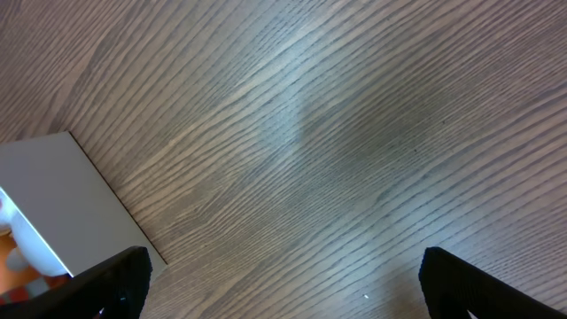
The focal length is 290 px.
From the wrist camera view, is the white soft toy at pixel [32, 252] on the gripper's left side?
yes
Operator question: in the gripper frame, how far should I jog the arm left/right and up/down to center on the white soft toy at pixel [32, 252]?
24.9 centimetres to the left and 13.3 centimetres down
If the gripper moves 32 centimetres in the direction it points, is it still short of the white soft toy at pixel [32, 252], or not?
no
